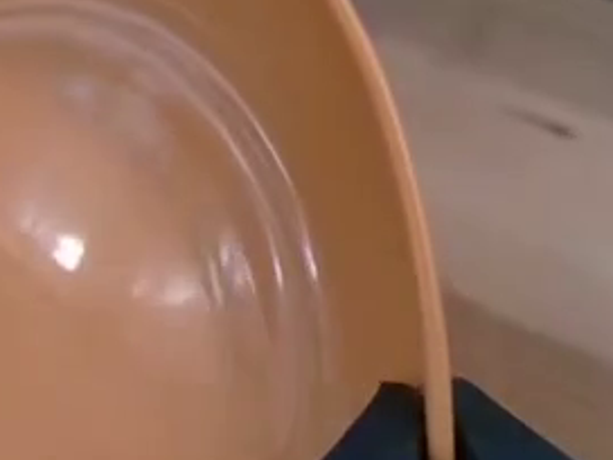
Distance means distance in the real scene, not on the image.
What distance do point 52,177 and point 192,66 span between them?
40mm

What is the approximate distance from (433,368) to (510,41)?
83 millimetres

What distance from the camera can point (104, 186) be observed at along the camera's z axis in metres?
0.153

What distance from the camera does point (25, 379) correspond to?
150mm

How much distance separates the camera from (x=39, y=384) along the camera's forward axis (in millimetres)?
149

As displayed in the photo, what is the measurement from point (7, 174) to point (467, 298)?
0.100 metres

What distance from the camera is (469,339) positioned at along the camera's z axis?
0.131 meters

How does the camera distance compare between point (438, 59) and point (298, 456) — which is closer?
point (298, 456)

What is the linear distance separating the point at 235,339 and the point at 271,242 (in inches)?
0.76

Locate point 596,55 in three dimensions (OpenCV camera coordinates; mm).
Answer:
(56, -34, 141)

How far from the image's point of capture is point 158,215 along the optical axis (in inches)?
5.77

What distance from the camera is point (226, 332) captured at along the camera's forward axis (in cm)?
13.7

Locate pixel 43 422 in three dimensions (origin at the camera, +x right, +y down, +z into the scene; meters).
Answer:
(-0.052, 0.039, 0.147)

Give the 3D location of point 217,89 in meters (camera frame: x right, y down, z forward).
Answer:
(-0.016, -0.026, 0.140)

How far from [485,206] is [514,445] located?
0.067 meters

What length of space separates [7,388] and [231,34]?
8.4cm

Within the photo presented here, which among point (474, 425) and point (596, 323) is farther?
point (596, 323)

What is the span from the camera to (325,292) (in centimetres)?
12.4

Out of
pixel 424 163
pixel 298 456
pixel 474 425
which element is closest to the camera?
pixel 474 425

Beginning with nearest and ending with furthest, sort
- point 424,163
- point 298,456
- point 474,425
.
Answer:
1. point 474,425
2. point 298,456
3. point 424,163

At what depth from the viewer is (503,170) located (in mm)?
140

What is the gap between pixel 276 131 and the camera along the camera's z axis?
0.131 meters

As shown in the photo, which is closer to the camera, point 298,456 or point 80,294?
point 298,456
